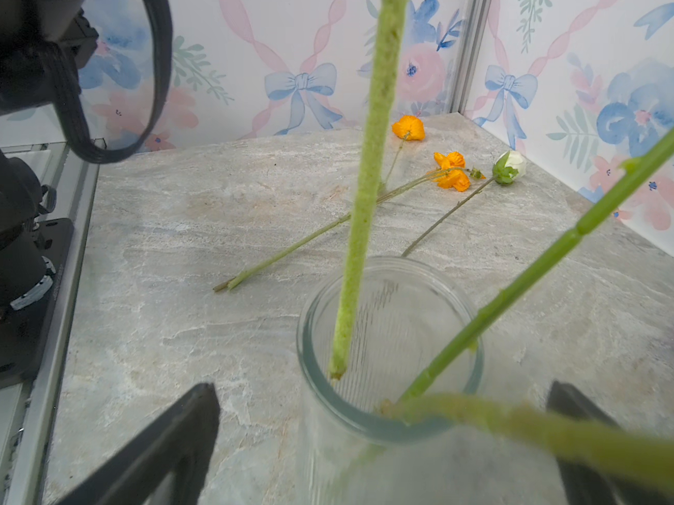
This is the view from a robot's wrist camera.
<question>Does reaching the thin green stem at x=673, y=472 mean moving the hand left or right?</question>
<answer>right</answer>
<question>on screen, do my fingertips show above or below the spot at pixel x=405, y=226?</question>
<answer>below</answer>
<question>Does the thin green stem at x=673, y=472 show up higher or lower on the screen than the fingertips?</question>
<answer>lower</answer>
